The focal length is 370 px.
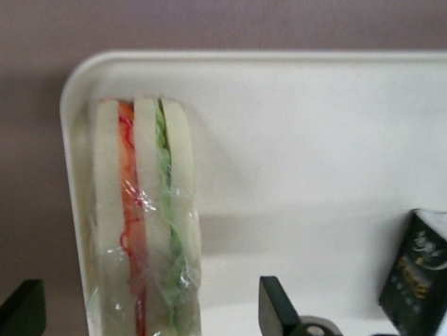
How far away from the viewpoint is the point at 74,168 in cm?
21.7

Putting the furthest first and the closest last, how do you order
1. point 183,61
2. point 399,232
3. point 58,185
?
point 399,232 → point 58,185 → point 183,61

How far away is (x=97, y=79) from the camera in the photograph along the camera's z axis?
0.204 metres

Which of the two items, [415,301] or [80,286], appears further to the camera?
[80,286]

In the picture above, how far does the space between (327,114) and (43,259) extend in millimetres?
207

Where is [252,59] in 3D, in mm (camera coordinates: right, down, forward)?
(16, -61, 206)

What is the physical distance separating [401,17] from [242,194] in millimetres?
134

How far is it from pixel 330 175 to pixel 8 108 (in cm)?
19.9

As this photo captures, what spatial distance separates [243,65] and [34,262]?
0.621 feet

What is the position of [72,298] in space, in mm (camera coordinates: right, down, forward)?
(-107, 92, 253)

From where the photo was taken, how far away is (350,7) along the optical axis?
7.97 inches

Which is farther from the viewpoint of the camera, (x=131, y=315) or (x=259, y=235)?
(x=259, y=235)

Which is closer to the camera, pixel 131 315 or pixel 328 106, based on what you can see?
pixel 131 315

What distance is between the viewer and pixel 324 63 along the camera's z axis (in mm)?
210

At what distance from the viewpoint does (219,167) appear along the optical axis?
0.225 m

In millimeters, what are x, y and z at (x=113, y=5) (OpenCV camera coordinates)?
(-60, -89, 194)

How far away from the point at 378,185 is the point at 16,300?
0.674 feet

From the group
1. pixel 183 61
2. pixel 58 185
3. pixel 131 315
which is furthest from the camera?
pixel 58 185

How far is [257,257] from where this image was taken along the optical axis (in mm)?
247

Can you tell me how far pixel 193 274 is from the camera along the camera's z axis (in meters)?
0.175

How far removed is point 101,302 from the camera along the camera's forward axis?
0.169m

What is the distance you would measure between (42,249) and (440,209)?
0.262 meters

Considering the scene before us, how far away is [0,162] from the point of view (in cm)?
21.8
